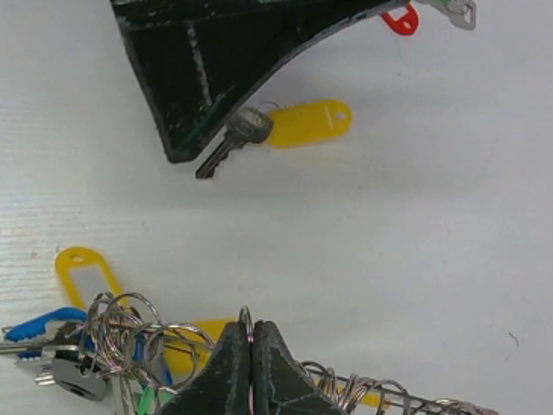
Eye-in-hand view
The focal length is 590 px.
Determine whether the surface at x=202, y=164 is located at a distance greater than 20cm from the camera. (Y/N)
Y
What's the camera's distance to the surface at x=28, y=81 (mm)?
The depth is 281mm.
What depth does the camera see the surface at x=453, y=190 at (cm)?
It's roughly 34.6cm from the lens.
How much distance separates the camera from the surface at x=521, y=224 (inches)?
14.0in or so.
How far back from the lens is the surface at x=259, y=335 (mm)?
130mm or so.
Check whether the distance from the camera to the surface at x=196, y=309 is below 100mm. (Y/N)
N
